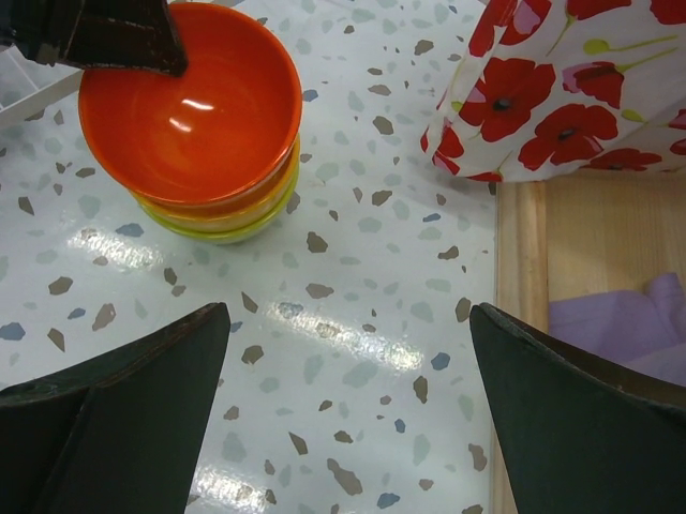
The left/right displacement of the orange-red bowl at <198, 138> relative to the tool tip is 0.09 m to the left.
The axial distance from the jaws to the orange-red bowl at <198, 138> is 0.14 m.
